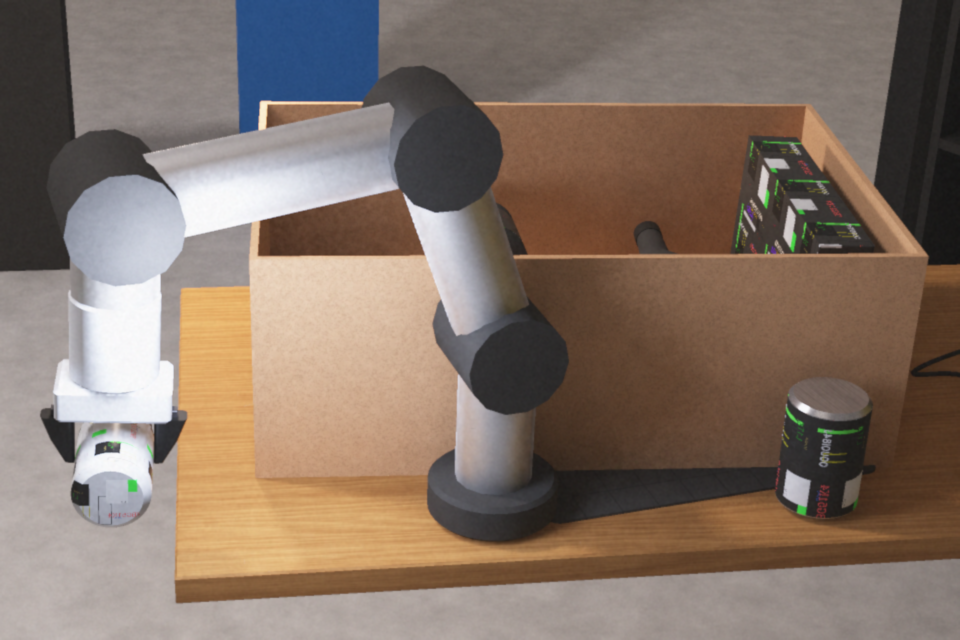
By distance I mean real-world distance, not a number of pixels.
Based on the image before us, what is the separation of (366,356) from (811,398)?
394mm

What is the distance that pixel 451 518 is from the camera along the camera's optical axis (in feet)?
4.816

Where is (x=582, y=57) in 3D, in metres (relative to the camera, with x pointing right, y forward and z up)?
(0.299, 4.942, 0.765)

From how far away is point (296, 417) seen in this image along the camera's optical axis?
1.526 m

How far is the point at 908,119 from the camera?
10.197 ft

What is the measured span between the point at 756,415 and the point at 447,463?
0.293 metres

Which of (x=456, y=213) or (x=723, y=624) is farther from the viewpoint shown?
(x=723, y=624)

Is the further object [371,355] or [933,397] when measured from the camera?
[933,397]

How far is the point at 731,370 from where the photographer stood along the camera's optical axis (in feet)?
5.068

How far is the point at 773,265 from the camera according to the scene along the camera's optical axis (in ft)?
4.920

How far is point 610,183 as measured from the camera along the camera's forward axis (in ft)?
6.164

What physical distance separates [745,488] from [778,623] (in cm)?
104.7

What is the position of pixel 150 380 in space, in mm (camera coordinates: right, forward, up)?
(-255, 1314, -47)

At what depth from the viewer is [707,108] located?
72.78 inches

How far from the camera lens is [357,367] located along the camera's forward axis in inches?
59.39

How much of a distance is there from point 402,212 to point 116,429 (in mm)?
597

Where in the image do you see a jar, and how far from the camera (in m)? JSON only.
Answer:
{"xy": [113, 472], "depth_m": 1.306}

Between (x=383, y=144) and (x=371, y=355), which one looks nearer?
(x=383, y=144)
